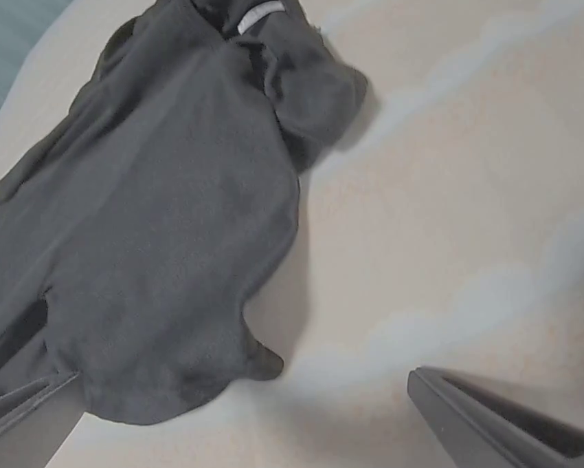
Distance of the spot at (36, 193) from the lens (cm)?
roughly 29.1 cm
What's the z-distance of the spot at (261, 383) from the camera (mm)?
roughly 118 mm
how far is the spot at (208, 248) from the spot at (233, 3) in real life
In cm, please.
roughly 15.6 cm
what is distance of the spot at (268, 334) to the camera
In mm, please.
roughly 124 mm
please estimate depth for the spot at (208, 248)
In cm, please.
roughly 14.1 cm
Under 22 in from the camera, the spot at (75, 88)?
yep
